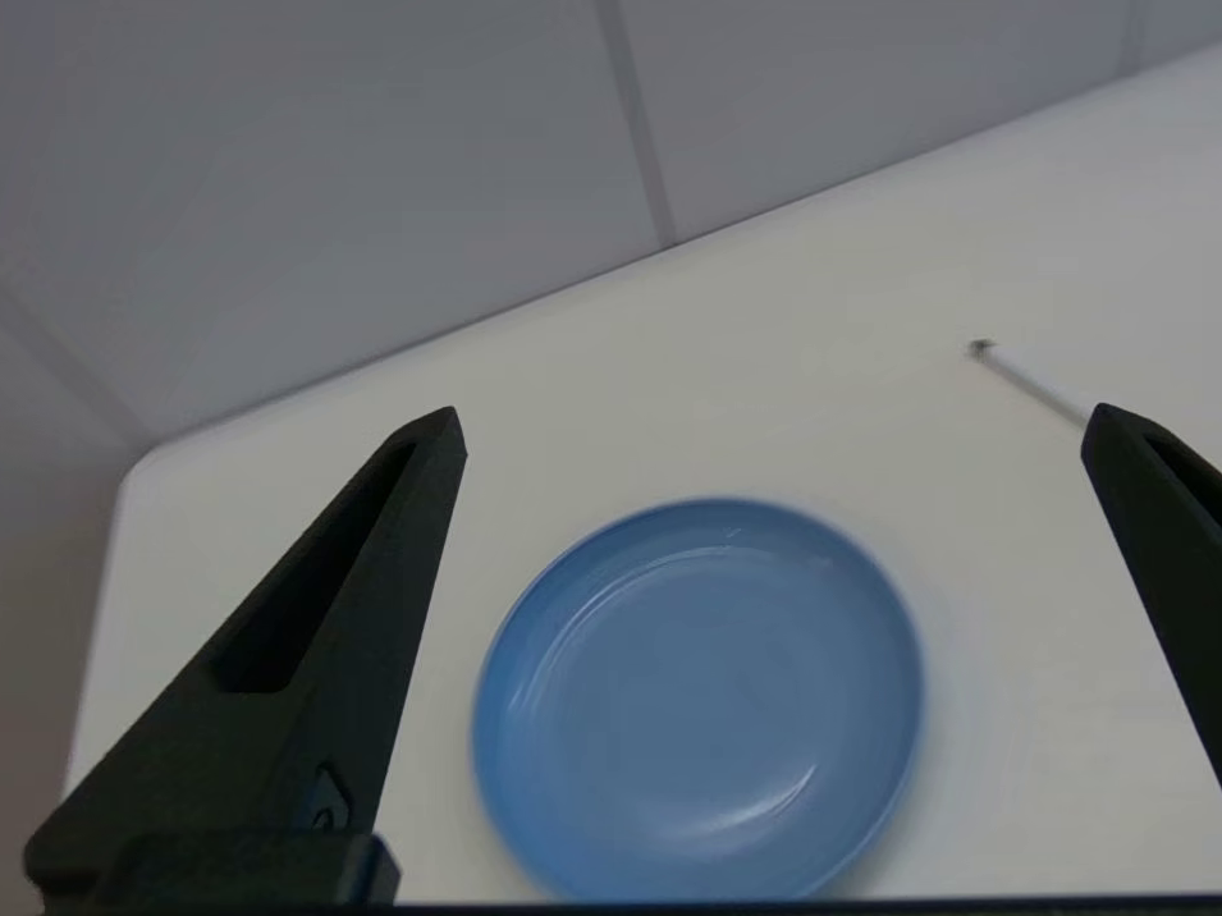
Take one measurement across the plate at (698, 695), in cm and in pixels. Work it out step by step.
Actual size ≈ 19.7 cm
Edges: (475, 700), (923, 700)
Size in pixels = 923 − 475 = 448 px
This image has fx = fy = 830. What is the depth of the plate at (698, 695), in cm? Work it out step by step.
Distance from the camera = focal length × actual size / size in pixels = 830 × 19.7 / 448 = 36.5 cm
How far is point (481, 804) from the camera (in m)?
0.368
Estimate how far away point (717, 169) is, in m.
0.603
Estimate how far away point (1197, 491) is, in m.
0.100
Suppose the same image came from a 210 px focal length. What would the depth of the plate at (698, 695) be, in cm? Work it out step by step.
Distance from the camera = focal length × actual size / size in pixels = 210 × 19.7 / 448 = 9.2 cm
